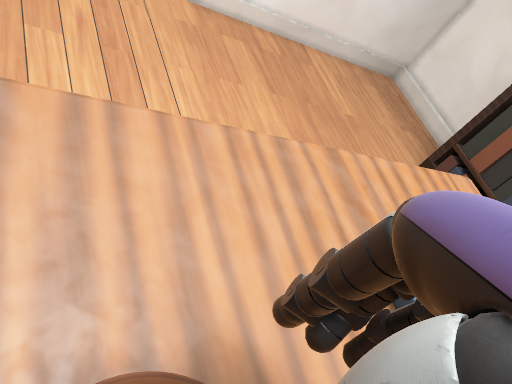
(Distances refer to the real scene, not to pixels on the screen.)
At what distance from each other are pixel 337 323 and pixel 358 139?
221.1 cm

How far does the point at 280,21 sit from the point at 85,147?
243.2cm

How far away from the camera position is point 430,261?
0.161 meters

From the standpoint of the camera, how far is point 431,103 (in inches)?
124.39

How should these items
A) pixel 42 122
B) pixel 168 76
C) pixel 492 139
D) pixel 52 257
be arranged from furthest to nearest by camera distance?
1. pixel 492 139
2. pixel 168 76
3. pixel 42 122
4. pixel 52 257

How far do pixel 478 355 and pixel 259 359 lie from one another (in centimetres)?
30.1

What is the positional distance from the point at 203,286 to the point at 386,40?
3.002m

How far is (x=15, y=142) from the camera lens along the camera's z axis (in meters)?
0.397

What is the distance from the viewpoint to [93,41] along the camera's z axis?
1764 millimetres

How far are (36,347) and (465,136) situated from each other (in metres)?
2.484

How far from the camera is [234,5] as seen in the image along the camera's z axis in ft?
8.195

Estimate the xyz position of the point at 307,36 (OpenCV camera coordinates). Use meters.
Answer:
(0.302, -0.911, 2.822)

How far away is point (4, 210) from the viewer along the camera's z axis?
35.4 cm

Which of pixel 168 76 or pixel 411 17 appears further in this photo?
pixel 411 17

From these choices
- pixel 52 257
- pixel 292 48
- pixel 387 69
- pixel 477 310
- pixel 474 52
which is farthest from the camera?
pixel 387 69

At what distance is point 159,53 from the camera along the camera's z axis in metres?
1.954

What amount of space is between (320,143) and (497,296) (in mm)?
2121

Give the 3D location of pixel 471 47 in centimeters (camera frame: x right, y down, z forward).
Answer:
(134.0, -89.8, 299.5)

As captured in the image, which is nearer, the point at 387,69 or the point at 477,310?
the point at 477,310

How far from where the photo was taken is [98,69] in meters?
1.680

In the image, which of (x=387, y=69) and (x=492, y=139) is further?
(x=387, y=69)

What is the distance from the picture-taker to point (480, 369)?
11.1cm

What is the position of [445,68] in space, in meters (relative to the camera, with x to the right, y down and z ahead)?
(1.229, -0.801, 3.125)
